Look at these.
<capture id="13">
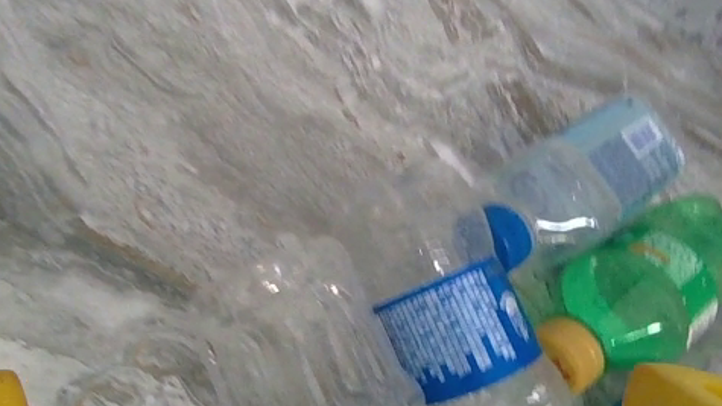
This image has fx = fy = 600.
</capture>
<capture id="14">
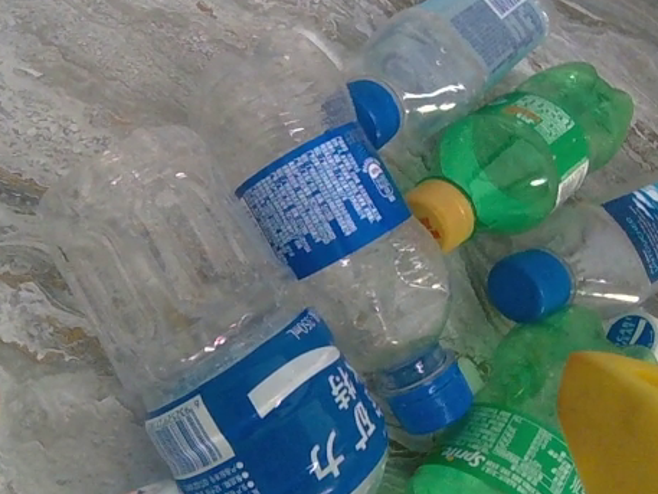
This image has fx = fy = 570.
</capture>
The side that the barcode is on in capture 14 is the left.
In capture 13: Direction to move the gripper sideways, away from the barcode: left.
